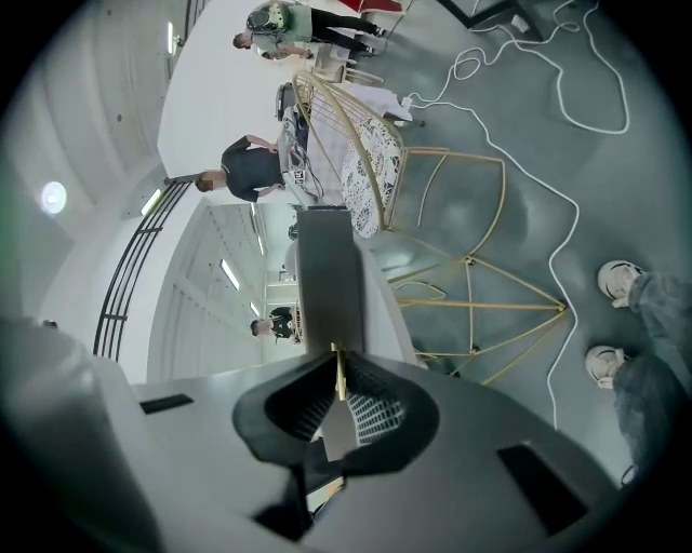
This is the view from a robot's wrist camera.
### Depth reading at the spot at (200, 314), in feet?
7.9 feet

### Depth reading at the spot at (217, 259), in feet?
10.7 feet

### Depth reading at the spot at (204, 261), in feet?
8.9 feet

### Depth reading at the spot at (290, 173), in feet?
2.9 feet

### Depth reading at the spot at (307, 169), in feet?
2.8 feet

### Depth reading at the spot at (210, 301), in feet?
8.6 feet

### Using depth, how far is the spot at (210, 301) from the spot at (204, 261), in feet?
2.7 feet

